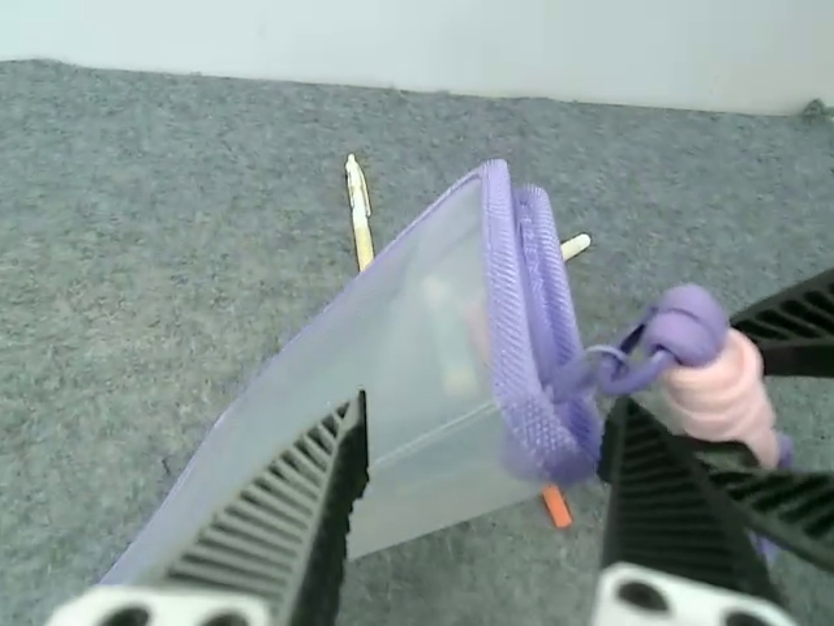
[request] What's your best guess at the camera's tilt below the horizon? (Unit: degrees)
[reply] 52
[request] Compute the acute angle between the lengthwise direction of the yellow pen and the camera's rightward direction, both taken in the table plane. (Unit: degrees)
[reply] 81
